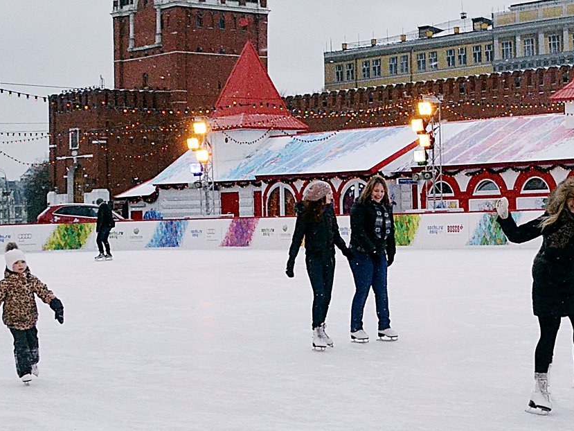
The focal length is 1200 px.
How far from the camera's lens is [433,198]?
25.3 metres

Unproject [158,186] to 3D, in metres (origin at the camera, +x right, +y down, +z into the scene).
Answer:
(-4.16, -0.96, 38.87)

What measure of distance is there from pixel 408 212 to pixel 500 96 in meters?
15.5

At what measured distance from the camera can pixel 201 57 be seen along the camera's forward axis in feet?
166

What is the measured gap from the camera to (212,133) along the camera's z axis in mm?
39634

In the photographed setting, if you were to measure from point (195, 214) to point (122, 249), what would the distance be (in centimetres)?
1082

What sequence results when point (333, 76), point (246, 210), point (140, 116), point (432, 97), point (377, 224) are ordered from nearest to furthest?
point (377, 224) < point (432, 97) < point (246, 210) < point (140, 116) < point (333, 76)

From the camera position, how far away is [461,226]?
22.7 m

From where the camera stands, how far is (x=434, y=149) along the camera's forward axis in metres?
29.1

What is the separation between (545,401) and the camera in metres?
5.88

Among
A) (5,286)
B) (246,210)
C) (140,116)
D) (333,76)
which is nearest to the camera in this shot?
(5,286)

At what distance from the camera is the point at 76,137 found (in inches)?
1892

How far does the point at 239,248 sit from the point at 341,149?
1082cm

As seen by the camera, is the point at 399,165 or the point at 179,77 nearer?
the point at 399,165

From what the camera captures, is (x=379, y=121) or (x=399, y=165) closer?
(x=399, y=165)

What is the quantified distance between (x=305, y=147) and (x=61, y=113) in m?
15.7

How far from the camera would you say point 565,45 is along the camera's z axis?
2567 inches

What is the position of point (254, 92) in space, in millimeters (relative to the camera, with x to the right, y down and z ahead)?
(-1066, -4025, 39242)

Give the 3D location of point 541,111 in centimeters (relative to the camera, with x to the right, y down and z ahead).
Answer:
(803, -329, 3795)

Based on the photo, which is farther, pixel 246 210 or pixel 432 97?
pixel 246 210

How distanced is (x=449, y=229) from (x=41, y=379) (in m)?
16.4

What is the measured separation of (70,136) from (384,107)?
1370 centimetres

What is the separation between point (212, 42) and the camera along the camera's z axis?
50.9m
